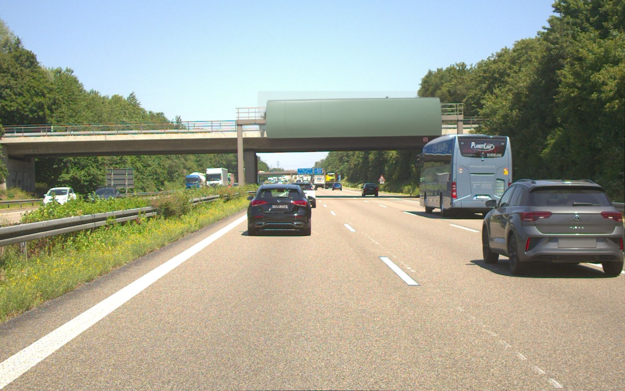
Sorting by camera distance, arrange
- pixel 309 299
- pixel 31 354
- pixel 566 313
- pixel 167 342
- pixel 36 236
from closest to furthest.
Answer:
pixel 31 354, pixel 167 342, pixel 566 313, pixel 309 299, pixel 36 236

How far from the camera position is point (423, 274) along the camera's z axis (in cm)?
1838

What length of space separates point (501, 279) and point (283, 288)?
380 centimetres

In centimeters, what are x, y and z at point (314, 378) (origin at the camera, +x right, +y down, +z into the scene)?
(3, 145, 872)

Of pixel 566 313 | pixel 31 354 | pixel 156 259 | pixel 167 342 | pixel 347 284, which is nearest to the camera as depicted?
pixel 31 354

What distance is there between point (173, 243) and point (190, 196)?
54.0ft

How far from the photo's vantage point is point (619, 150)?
199 ft

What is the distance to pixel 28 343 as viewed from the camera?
1049 centimetres

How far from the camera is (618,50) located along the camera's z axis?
6147 centimetres

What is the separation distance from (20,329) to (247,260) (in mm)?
10186

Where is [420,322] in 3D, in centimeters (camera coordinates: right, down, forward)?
(121, 142, 1225)

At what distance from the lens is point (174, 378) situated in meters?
8.68

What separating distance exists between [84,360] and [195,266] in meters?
10.1

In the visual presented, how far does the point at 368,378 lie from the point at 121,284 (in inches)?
322

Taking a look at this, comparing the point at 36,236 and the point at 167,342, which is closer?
the point at 167,342

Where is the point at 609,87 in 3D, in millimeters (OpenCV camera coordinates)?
(16521, -5711, 61658)

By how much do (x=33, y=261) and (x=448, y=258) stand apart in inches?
325

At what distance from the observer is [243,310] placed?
1325 cm

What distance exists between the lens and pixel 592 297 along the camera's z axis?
49.3 feet

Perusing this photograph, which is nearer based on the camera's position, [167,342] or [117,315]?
[167,342]

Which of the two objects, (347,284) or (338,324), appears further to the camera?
(347,284)

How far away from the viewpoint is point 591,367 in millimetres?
9299

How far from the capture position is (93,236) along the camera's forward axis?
74.5 feet
